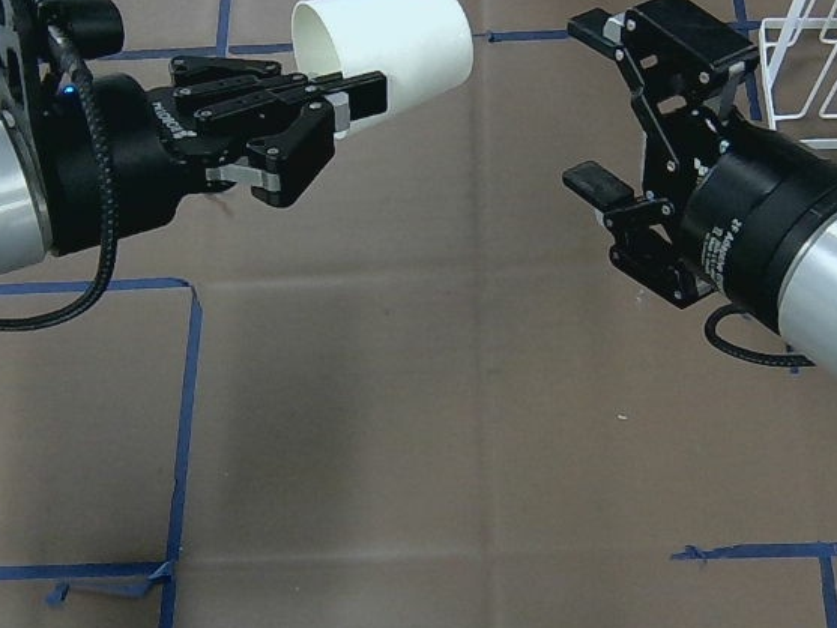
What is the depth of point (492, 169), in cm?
92.9
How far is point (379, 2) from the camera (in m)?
0.58
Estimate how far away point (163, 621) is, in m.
0.78
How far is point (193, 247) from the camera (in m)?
0.91
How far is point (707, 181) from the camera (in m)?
0.45
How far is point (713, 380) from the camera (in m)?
0.83
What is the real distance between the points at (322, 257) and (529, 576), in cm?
31.7
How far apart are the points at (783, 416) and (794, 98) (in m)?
0.29
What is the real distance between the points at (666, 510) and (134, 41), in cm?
65.0
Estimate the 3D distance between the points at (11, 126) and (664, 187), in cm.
29.6
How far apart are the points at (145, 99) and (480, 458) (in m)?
0.44
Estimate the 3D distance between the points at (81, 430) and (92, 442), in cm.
1.4
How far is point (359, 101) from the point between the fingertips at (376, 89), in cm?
2.3
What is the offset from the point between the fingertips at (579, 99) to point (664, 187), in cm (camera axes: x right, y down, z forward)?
3.5, 5.1, -5.3
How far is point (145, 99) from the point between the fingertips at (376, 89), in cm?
13.3
